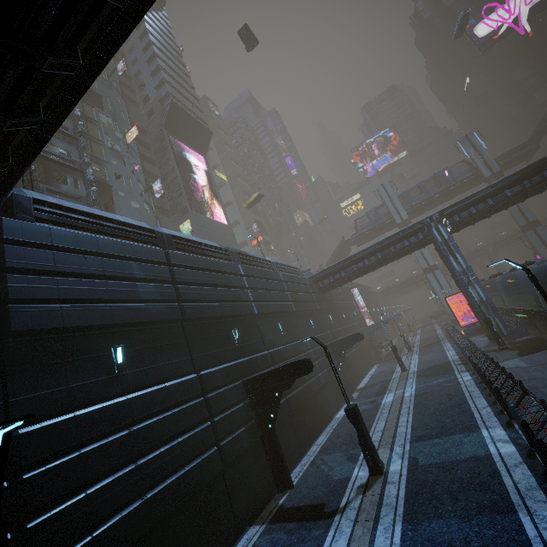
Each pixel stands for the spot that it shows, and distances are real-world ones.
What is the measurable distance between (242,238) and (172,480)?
60.5m

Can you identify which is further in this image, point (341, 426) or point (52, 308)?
point (341, 426)

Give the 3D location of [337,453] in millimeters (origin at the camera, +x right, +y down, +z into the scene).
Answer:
(3205, 9055, 13766)

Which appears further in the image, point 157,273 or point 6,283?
point 157,273

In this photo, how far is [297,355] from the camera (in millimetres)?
19594

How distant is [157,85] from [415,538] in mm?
55548

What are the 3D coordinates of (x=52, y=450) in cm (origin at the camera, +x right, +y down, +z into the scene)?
(-540, 433, 668)

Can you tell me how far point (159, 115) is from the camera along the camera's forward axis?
41.7 m

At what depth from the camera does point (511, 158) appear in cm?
4272

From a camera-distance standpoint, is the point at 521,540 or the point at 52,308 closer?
the point at 521,540

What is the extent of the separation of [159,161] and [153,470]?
4175 cm

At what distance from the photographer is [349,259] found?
96.0ft

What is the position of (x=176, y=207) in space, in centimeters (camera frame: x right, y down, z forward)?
(-1352, -923, 3812)

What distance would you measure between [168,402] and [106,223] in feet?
25.4

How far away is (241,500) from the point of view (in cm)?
1065

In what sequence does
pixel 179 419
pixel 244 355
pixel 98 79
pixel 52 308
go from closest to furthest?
pixel 52 308 → pixel 179 419 → pixel 244 355 → pixel 98 79

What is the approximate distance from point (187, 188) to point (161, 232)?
229 feet

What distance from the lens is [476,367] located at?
15.1 meters

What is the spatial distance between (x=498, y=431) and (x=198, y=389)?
1155 centimetres

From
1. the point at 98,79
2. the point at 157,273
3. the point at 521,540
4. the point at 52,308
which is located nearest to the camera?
the point at 521,540

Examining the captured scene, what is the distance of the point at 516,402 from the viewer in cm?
1063

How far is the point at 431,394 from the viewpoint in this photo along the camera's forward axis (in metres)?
17.0

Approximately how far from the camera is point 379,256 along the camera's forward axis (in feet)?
88.8
